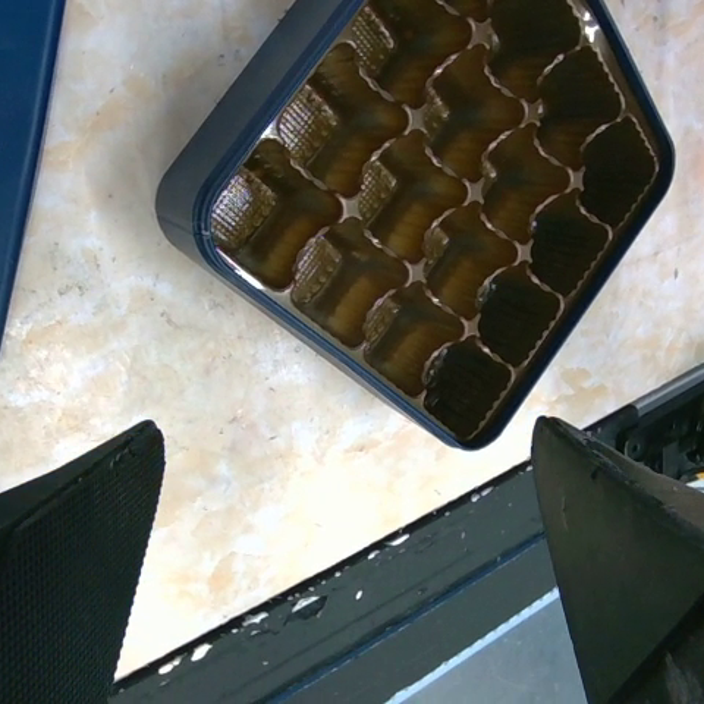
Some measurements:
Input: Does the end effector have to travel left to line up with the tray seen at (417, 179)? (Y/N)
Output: N
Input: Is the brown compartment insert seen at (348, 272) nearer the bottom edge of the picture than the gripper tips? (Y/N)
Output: N.
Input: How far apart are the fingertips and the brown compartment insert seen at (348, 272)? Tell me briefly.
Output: 144 millimeters in a straight line.
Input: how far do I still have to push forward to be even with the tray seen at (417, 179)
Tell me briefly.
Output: Close to 145 millimeters.
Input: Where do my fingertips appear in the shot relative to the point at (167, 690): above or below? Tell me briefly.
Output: In the shot, the fingertips are above the point at (167, 690).
